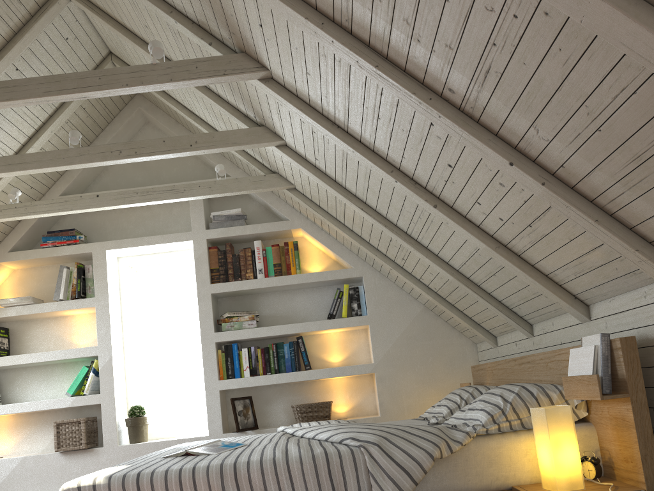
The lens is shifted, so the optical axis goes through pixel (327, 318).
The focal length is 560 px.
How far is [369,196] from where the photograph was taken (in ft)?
8.60

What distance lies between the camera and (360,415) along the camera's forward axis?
153 inches

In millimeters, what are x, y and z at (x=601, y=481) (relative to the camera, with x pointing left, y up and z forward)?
(-865, -514, 1771)

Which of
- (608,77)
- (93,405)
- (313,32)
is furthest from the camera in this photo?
(93,405)

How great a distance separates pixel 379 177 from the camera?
2332 millimetres

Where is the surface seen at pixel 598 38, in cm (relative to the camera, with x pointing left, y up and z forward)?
(-50, 52, 103)

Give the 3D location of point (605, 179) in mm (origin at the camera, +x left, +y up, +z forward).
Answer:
(-678, 339, 1367)

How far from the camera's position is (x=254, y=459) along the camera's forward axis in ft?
6.13

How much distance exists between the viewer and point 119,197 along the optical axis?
11.0ft

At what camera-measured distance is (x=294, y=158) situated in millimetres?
2778

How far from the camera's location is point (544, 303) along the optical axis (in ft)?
7.61

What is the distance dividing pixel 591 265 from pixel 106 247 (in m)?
3.16

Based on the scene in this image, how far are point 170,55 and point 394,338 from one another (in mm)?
2115

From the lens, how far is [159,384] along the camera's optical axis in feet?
13.4

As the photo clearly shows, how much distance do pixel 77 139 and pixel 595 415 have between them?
8.63ft

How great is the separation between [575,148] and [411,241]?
1.38 metres

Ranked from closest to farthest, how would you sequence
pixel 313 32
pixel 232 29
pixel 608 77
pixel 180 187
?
pixel 608 77, pixel 313 32, pixel 232 29, pixel 180 187

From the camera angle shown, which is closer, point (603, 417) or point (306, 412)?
point (603, 417)

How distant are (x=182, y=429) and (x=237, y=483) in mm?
2207

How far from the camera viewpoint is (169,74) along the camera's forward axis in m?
2.15

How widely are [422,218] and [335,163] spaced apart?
48 cm

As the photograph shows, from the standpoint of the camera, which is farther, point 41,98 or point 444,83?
point 41,98

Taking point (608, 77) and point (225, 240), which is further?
point (225, 240)
